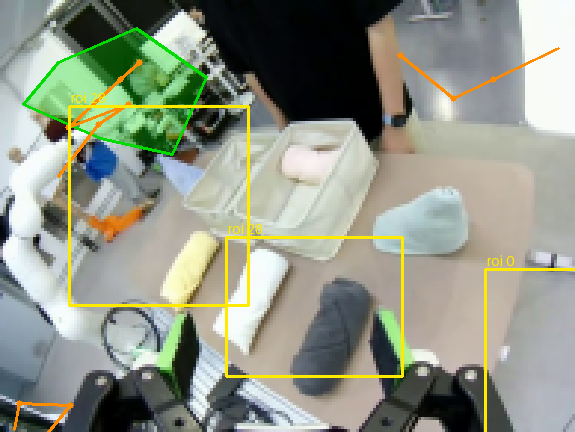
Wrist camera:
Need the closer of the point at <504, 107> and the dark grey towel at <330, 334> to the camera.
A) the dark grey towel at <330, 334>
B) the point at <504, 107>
A

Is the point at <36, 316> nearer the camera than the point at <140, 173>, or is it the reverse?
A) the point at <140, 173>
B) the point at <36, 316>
B

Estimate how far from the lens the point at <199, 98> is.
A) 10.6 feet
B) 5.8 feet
A

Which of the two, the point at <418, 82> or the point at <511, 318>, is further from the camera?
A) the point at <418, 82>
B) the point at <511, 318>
A

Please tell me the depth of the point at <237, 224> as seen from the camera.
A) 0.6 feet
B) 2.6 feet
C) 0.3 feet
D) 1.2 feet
B

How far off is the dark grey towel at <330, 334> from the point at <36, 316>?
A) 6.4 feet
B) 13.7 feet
B

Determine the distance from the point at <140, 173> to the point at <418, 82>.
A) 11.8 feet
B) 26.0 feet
A

